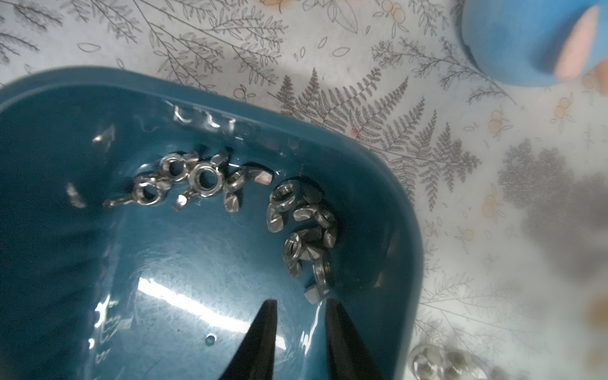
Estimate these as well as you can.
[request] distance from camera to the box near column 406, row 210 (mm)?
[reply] 81 millimeters
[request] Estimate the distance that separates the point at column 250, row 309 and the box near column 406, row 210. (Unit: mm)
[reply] 111 millimeters
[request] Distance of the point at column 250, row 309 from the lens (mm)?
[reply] 136 millimeters
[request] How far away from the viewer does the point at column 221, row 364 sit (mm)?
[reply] 135 millimeters
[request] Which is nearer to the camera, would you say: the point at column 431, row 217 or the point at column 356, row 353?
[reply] the point at column 356, row 353
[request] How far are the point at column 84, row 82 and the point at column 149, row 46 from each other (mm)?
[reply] 80 millimeters
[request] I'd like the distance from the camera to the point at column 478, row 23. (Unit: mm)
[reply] 132 millimeters
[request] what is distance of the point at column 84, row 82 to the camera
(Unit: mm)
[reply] 68 millimeters
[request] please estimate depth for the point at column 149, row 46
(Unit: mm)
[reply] 128 millimeters
